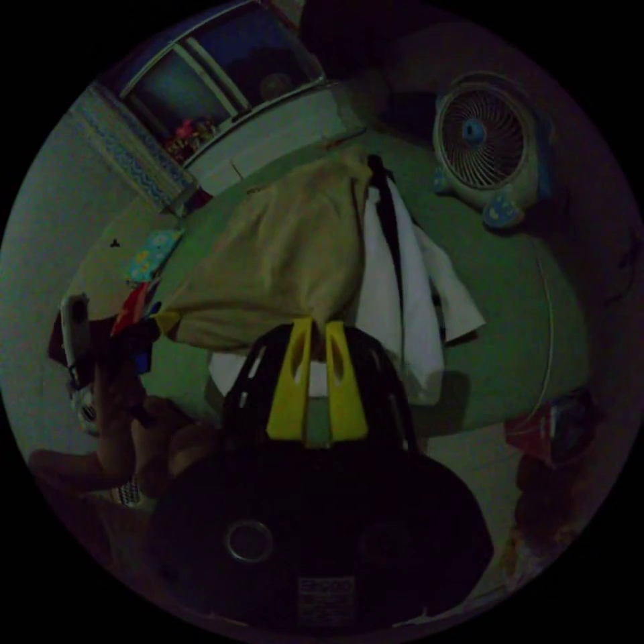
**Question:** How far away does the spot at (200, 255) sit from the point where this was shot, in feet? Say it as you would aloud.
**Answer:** Three feet.

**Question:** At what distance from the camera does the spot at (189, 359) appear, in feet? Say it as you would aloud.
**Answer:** Two feet.

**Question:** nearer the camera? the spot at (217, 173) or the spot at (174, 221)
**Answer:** The spot at (217, 173).

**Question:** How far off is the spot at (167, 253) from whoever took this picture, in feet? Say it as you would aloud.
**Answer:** Four feet.

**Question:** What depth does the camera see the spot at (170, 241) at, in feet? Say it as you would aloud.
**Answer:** Four feet.

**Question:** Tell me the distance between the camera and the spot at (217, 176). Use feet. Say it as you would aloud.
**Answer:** Five feet.

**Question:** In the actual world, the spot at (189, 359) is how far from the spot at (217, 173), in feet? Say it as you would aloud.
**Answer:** Six feet.

